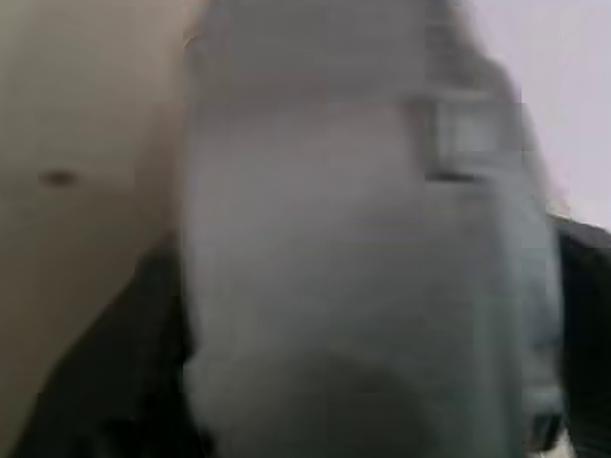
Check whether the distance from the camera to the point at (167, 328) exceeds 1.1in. Yes.
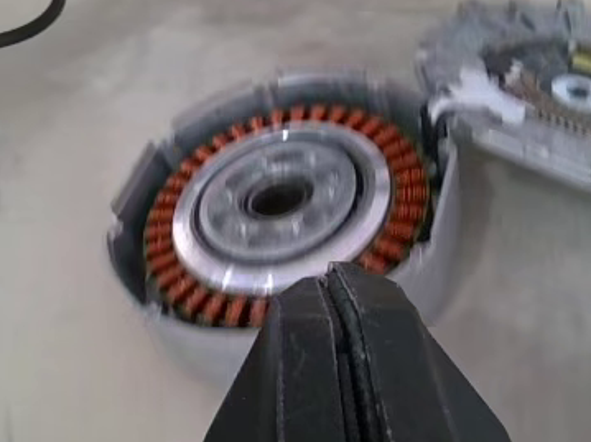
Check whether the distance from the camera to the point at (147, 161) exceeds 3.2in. Yes.
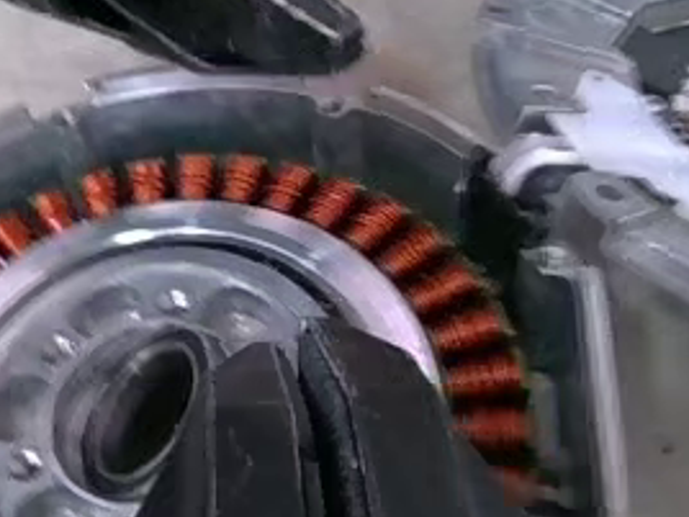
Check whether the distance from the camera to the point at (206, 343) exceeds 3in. Yes.
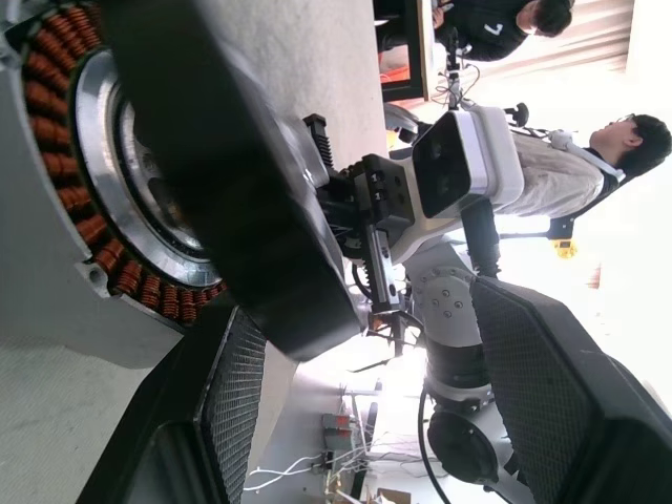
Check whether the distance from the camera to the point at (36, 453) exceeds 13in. No.
